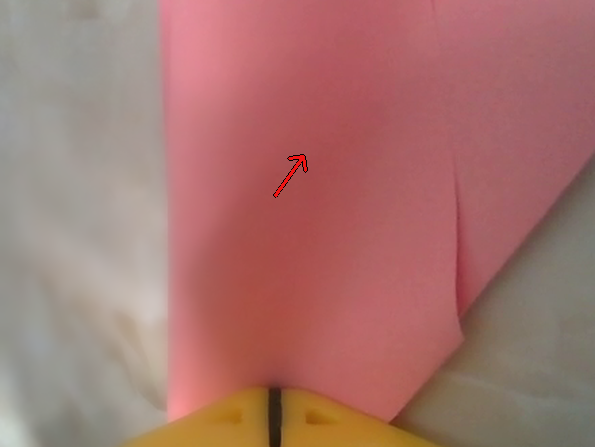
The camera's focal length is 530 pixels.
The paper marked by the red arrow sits 5 cm from the gripper's fingertips.
